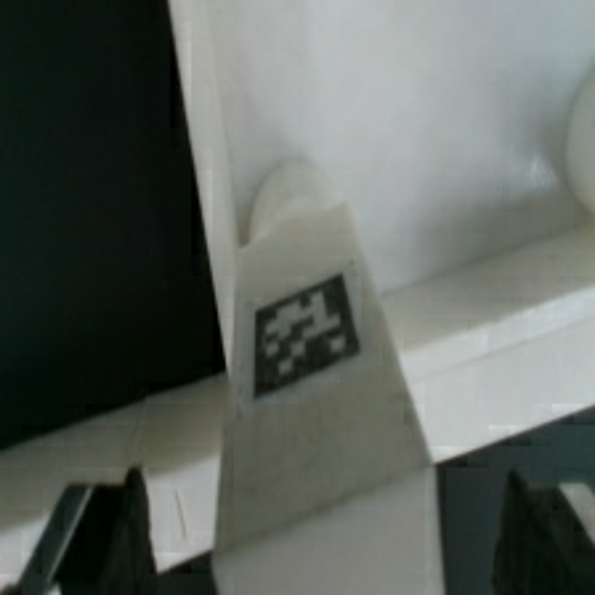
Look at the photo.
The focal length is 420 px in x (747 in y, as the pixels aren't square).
nearer of the surface at column 498, row 521 and the surface at column 96, row 381: The surface at column 96, row 381
depth reading for the surface at column 317, row 452: 6.4 centimetres
distant one of the surface at column 288, row 221, the surface at column 455, row 176: The surface at column 455, row 176
the surface at column 211, row 150 distance from lens: 11.6 centimetres
the surface at column 288, row 221 / the surface at column 211, row 150 distance: 2.4 centimetres
the surface at column 78, row 104 depth estimate: 13.6 centimetres
